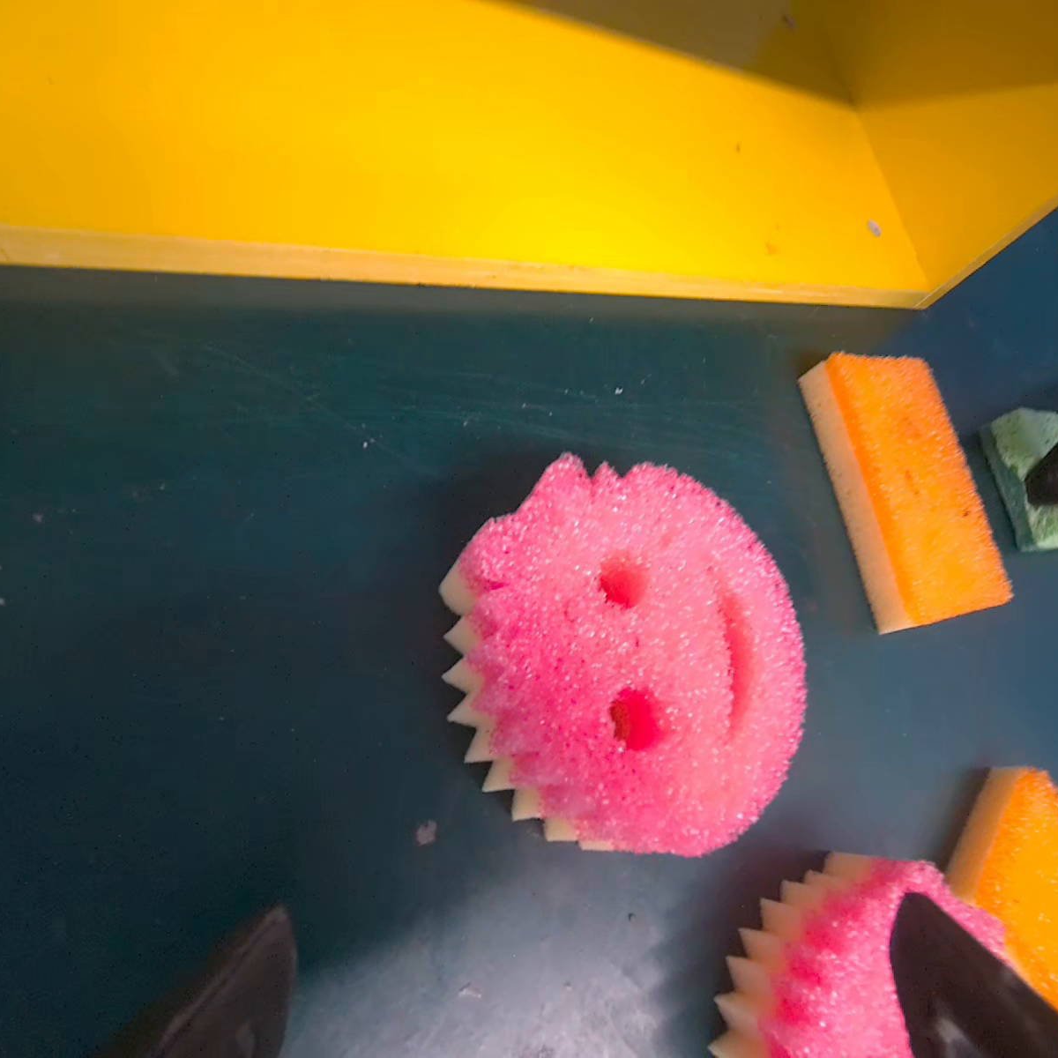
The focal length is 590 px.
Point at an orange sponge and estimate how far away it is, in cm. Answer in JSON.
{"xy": [928, 556], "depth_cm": 24.7}
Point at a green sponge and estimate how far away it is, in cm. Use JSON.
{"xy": [1022, 435], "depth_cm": 32.9}
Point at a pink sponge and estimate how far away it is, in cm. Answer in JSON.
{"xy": [629, 637], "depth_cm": 15.3}
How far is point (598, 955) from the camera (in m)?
0.17
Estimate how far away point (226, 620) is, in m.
0.15
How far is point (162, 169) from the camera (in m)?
0.16
